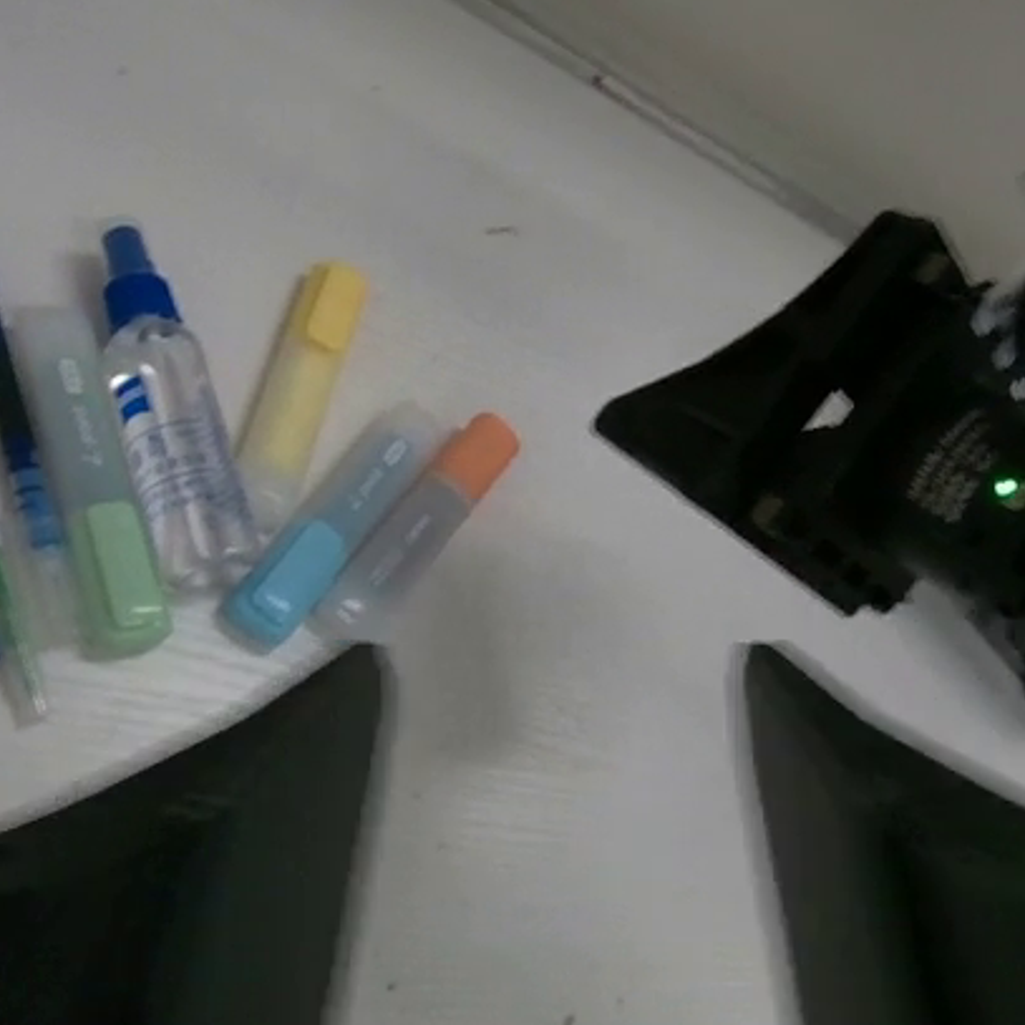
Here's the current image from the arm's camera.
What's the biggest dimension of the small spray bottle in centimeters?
12.9 centimetres
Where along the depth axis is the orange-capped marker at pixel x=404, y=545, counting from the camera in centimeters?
38.3 centimetres
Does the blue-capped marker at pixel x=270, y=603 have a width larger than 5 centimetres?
no
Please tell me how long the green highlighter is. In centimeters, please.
11.8 centimetres
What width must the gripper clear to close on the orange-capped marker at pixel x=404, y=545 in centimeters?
2.5 centimetres
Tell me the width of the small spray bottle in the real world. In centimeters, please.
3.1 centimetres
